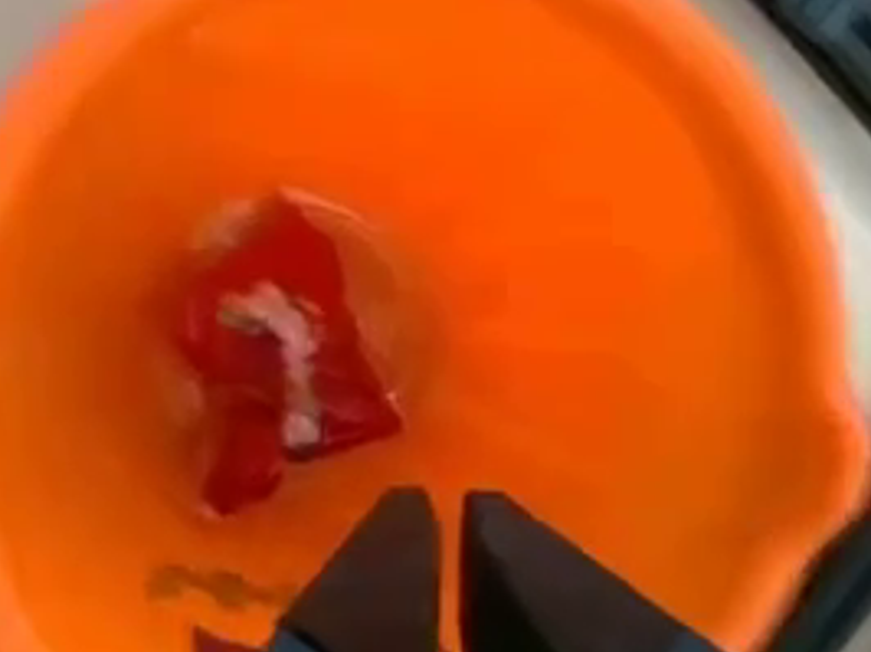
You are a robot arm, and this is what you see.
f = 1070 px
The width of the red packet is 5 centimetres.
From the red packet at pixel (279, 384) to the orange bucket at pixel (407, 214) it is 6 centimetres.
